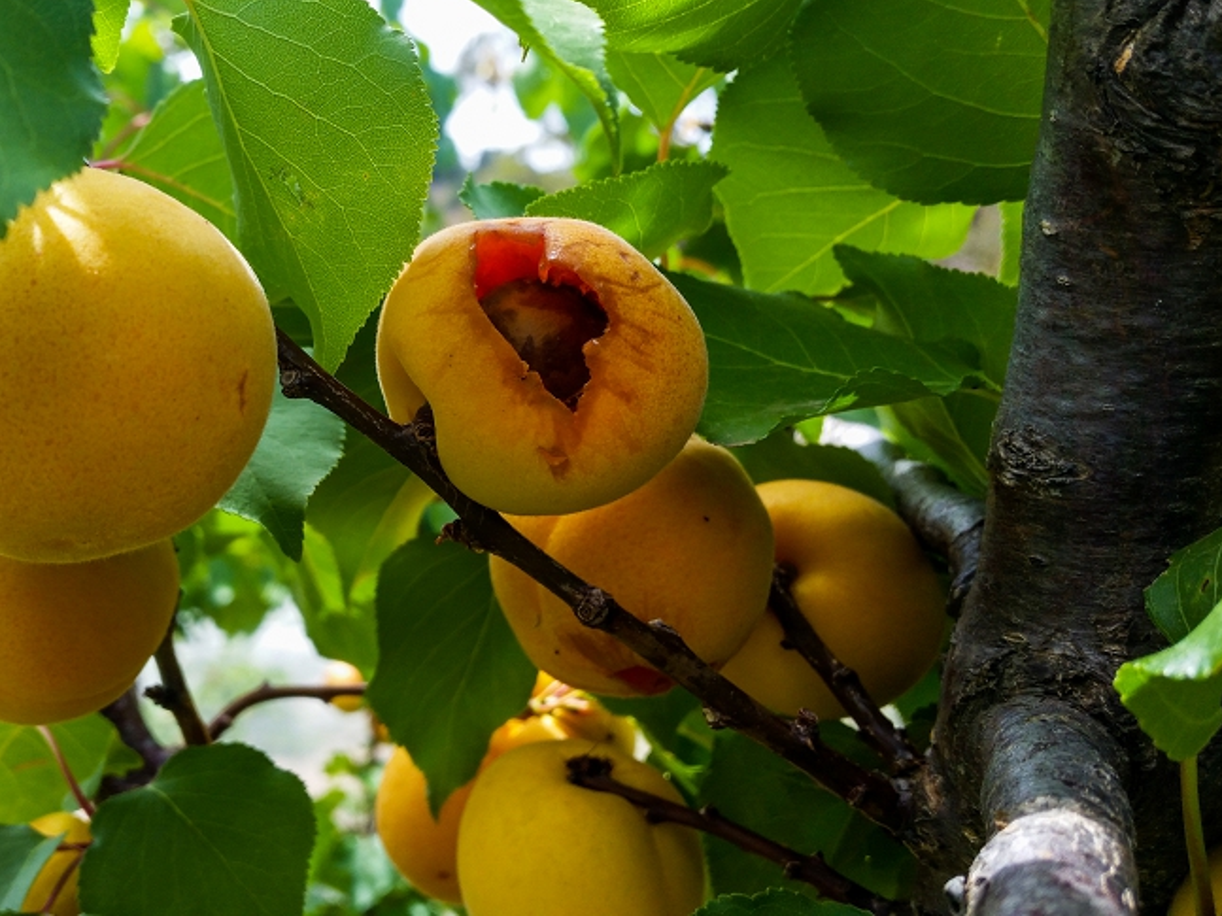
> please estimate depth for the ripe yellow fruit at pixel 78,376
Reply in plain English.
Somewhere near 20.3cm.
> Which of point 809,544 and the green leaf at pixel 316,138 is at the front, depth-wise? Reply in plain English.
The green leaf at pixel 316,138.
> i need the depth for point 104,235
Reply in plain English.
About 20.7cm from the camera.
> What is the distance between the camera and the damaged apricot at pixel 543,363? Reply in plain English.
That's 24.3cm.
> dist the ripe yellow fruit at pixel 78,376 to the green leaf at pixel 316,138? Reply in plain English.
~5.4cm
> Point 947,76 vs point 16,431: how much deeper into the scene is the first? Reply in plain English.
Something like 8.0cm.
